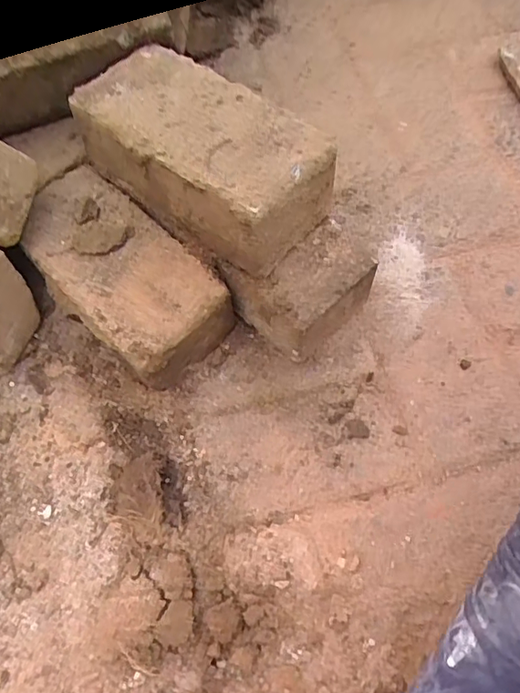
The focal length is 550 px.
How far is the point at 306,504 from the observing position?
1.546 ft

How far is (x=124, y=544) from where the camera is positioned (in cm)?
45.6

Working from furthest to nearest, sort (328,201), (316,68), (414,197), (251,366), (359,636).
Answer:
(316,68) → (414,197) → (251,366) → (328,201) → (359,636)

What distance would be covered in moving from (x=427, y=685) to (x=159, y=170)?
38.8 cm

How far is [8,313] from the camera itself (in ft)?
1.592

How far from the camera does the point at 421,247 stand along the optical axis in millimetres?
578

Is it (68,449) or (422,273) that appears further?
(422,273)

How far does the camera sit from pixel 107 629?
416 millimetres

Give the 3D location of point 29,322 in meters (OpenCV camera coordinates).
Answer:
(-0.220, -0.023, 0.524)

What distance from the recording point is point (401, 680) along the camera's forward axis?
0.410 meters

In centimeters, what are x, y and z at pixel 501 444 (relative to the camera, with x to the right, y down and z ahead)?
(21.5, 8.7, 48.8)

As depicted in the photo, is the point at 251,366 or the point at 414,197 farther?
the point at 414,197

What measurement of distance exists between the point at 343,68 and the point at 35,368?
52.0cm

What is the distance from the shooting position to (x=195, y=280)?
472mm

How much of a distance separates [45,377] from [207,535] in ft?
0.713

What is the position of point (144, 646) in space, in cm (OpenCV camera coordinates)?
(-8.6, 22.4, 40.8)

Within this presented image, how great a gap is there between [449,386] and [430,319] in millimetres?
70

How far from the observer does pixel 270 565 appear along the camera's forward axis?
1.465ft

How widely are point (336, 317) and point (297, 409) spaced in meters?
0.093

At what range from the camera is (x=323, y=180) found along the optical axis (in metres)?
0.439

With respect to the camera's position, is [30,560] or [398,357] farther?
[398,357]

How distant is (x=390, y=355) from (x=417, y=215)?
6.84 inches

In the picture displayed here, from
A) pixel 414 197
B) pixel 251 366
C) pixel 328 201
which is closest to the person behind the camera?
pixel 328 201
